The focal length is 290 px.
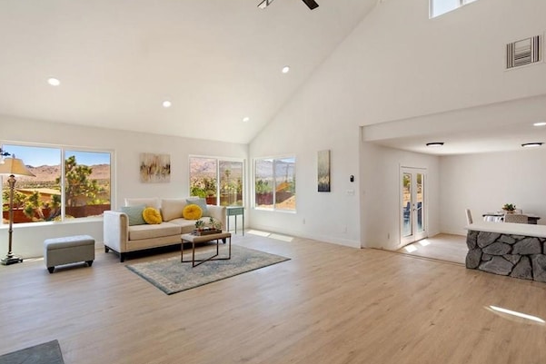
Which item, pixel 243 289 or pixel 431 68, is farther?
pixel 431 68

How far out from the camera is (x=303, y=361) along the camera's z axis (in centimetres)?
217

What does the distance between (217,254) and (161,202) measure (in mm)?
1988

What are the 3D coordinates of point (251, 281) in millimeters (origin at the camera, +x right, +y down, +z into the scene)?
(-295, 1344, 3935)

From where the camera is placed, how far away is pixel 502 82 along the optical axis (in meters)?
4.21

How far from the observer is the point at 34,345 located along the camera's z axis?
93.8 inches

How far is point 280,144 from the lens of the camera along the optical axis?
25.2ft

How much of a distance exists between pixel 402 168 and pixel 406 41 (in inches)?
119

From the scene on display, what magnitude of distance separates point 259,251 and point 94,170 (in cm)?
383

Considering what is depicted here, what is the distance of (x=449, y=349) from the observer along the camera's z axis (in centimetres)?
233

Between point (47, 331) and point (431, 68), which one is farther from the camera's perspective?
point (431, 68)

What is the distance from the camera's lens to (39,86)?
4669mm

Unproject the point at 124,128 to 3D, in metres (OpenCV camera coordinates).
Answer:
(-3.19, -1.15, 6.31)

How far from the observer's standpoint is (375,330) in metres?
2.62

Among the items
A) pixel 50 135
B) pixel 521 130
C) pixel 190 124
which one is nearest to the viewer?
pixel 521 130

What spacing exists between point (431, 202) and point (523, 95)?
4.89 m

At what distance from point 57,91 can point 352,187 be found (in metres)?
5.57

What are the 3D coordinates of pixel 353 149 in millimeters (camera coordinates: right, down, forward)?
(1632, -660, 5990)

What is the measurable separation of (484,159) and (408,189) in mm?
2435

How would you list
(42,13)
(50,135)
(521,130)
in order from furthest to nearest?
(50,135)
(521,130)
(42,13)

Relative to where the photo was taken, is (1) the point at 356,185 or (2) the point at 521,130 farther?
(1) the point at 356,185

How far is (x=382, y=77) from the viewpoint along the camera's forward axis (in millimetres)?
5543

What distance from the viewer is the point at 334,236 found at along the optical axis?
638 centimetres
